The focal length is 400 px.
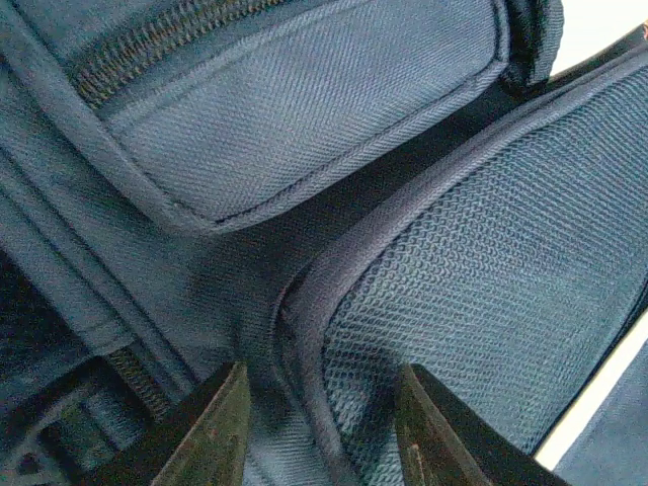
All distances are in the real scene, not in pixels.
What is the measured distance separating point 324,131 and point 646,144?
11.0cm

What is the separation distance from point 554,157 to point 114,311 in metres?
0.114

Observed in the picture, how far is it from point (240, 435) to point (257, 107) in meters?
0.071

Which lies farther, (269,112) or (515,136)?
(515,136)

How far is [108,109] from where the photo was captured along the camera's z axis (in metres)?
0.066

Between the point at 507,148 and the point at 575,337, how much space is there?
0.064 m

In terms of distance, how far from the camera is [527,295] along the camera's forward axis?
4.11 inches

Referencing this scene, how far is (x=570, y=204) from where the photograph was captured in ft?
0.354

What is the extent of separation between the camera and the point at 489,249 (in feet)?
0.316

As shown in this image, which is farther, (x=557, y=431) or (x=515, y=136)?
(x=557, y=431)

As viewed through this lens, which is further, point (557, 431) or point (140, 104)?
point (557, 431)

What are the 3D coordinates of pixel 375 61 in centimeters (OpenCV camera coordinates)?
(1.2, -3.9, 8.3)

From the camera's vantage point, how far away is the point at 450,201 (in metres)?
0.090

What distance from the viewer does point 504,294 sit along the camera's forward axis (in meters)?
0.100

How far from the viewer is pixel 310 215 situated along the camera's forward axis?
0.333 ft

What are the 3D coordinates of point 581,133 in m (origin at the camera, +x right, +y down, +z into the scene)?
(0.072, -0.031, 0.108)

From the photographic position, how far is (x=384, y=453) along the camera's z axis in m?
0.089
